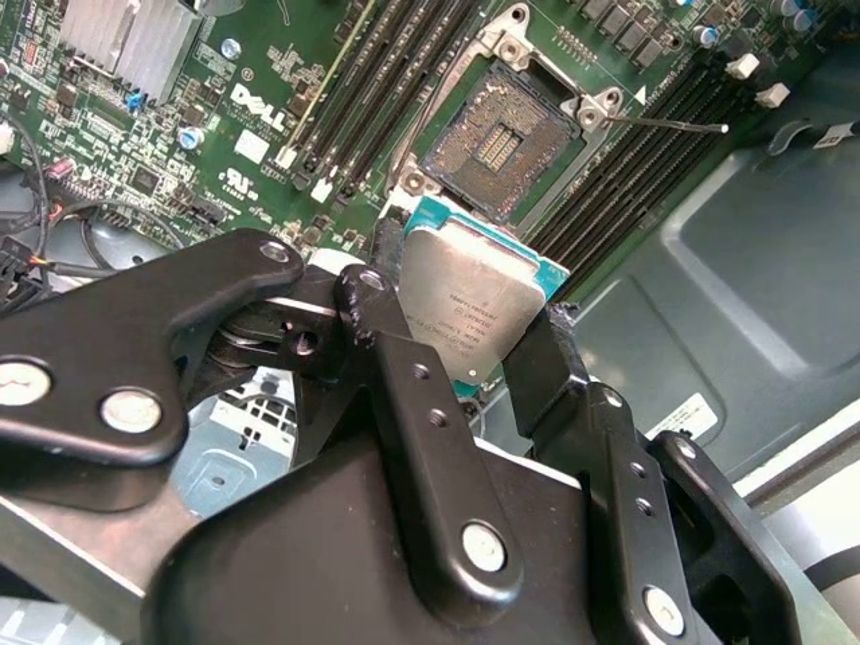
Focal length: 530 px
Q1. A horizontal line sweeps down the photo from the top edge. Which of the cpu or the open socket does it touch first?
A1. the open socket

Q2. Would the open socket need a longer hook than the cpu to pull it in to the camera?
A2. yes

